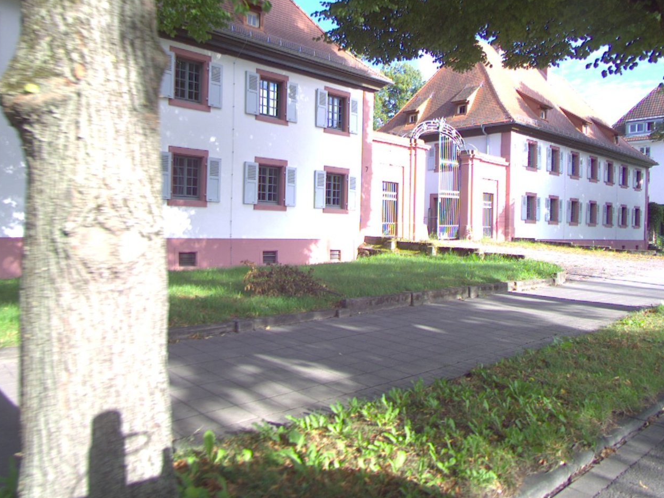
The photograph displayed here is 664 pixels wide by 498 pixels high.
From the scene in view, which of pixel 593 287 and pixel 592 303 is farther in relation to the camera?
pixel 593 287

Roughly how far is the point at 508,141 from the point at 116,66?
1189 inches

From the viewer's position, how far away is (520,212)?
100 feet

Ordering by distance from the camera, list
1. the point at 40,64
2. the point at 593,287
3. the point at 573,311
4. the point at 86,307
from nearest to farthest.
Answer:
the point at 40,64 → the point at 86,307 → the point at 573,311 → the point at 593,287

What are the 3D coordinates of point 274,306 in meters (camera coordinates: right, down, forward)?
(-0.84, 0.80, 7.64)

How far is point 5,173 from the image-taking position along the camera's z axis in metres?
12.3

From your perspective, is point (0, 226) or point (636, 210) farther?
point (636, 210)

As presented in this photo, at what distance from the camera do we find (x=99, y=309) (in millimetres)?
6588

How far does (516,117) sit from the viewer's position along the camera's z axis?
28.9 meters

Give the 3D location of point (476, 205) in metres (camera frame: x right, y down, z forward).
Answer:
(7.28, -2.12, 27.29)

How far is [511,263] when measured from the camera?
14712 millimetres

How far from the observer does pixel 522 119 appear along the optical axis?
29.0 meters

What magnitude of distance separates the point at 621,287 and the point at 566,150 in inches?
957

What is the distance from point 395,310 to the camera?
8.43m

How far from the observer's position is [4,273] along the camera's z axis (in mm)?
12314

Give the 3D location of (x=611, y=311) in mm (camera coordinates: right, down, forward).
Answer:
(4547, 960, 8996)

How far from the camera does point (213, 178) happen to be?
644 inches

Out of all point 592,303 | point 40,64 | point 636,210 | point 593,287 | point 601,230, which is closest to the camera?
point 40,64

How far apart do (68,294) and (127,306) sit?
1.82 m

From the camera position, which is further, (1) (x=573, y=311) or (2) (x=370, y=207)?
(2) (x=370, y=207)

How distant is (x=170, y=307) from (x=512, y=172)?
26294mm

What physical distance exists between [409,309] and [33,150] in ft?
33.7

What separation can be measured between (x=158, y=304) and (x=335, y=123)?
1626cm
